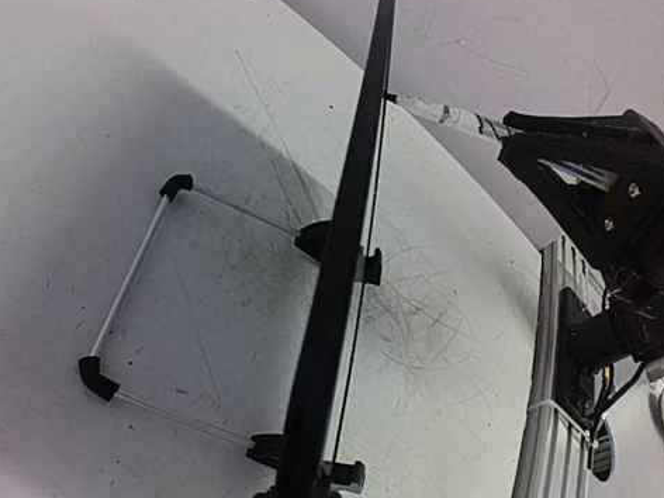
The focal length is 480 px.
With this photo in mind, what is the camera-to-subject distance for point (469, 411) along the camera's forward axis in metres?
0.379

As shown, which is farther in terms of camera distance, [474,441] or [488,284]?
[488,284]

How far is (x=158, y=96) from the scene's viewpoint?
35.3 centimetres

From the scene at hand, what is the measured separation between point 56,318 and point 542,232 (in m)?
0.612

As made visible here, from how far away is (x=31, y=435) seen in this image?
18.4 centimetres

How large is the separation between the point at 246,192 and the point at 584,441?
431 mm

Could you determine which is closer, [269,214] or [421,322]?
[269,214]

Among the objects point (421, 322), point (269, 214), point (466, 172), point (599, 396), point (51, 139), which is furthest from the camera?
point (466, 172)

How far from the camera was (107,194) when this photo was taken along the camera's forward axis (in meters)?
0.281

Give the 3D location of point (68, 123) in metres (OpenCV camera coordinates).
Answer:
(-0.180, -0.089, 0.288)

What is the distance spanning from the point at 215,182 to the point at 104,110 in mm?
100

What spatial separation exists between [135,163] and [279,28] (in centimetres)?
31.2

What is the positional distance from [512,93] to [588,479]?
0.467m

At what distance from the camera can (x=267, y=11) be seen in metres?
0.540

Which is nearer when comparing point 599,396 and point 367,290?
point 367,290

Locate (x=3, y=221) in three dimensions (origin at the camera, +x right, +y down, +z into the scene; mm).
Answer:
(-186, -17, 228)

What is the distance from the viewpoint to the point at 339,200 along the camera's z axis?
0.289 ft

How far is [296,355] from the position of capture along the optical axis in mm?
305

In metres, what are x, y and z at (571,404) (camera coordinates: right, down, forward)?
(0.256, 0.161, 0.447)

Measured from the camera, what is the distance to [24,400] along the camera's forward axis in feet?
0.625

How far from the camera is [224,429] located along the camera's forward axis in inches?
9.77

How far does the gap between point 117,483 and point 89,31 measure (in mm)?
351

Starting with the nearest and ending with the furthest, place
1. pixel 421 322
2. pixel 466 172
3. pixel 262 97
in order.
pixel 421 322
pixel 262 97
pixel 466 172
